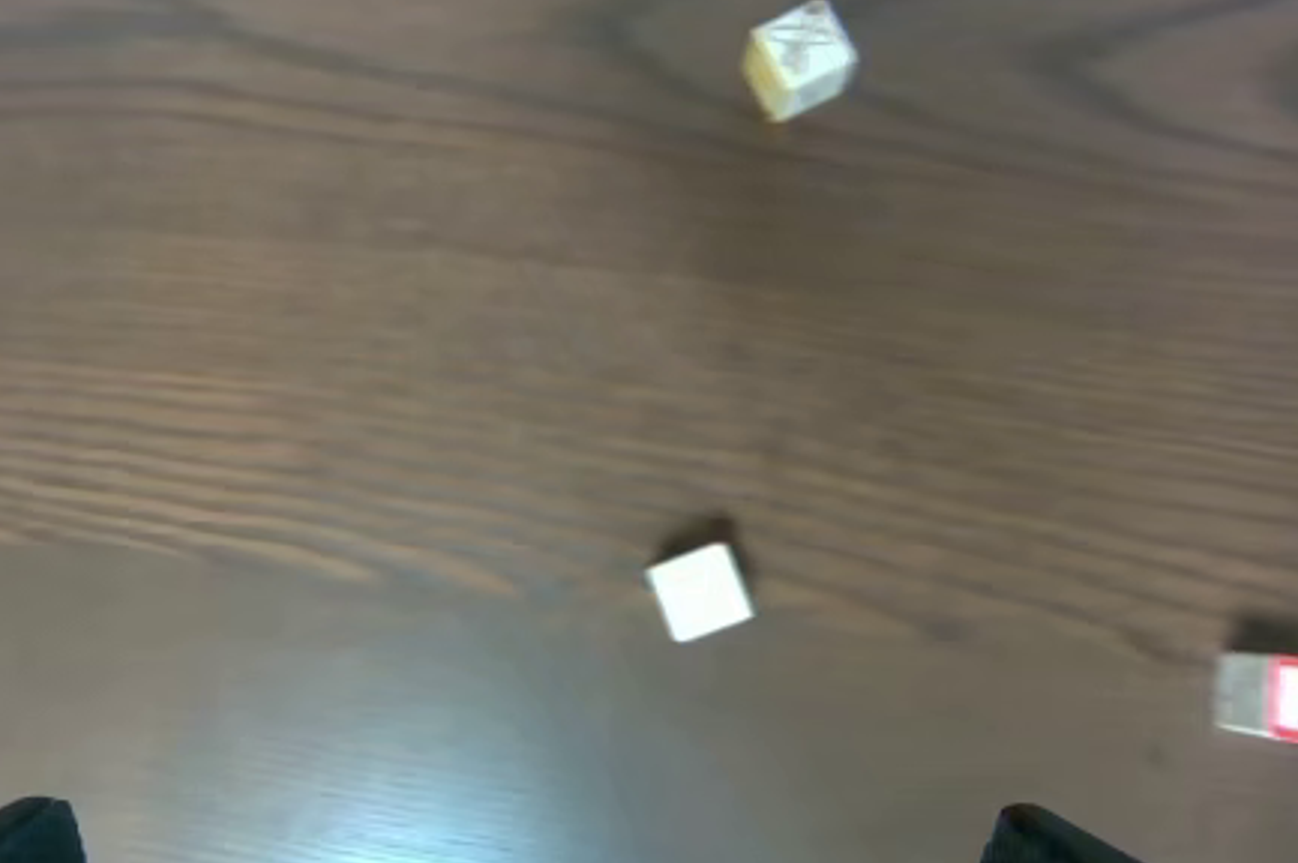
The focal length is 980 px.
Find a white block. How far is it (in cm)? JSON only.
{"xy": [696, 582], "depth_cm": 37.1}
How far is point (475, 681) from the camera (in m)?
0.404
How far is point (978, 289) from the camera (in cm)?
40.4
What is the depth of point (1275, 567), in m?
0.384
